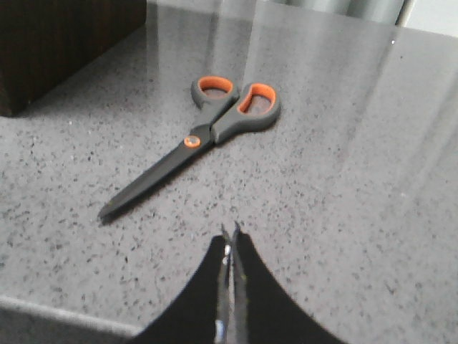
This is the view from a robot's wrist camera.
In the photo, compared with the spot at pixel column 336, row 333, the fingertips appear higher.
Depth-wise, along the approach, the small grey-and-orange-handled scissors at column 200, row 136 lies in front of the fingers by 12.2 centimeters.
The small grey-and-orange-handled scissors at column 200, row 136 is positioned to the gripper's left.
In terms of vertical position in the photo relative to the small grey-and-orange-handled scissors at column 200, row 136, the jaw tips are further down.
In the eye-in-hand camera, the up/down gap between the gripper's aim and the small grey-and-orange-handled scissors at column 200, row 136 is 0.8 centimeters up.
